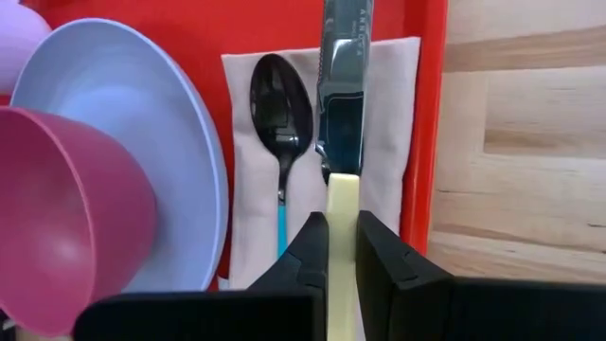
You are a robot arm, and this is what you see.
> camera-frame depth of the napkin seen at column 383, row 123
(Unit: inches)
6.4 in
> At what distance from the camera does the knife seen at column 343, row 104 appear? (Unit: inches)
4.2 in
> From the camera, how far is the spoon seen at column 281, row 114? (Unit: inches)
7.2 in
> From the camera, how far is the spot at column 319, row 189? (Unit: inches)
7.6 in
